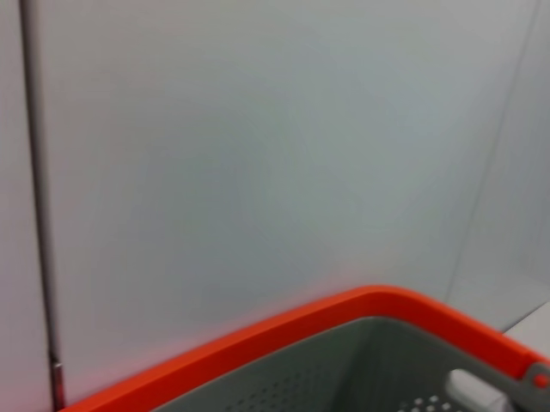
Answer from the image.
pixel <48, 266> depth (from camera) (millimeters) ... 235
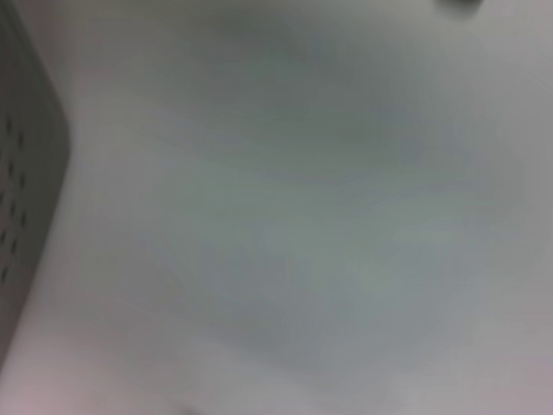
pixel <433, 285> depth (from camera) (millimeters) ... 238
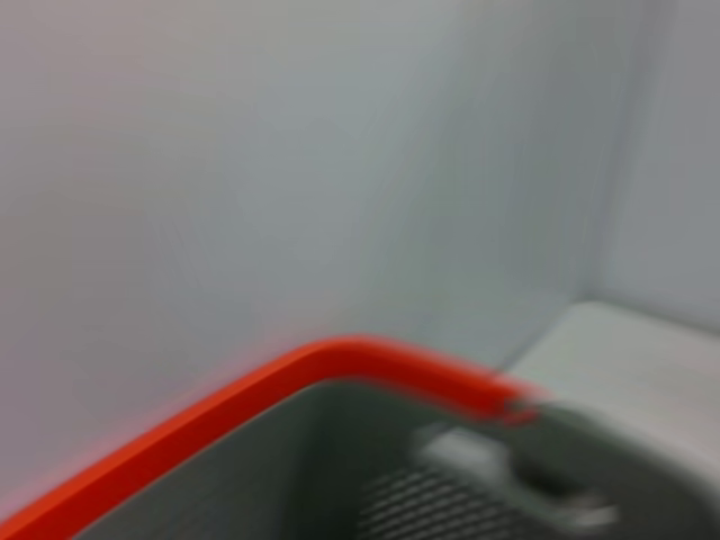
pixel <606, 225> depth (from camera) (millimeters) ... 797
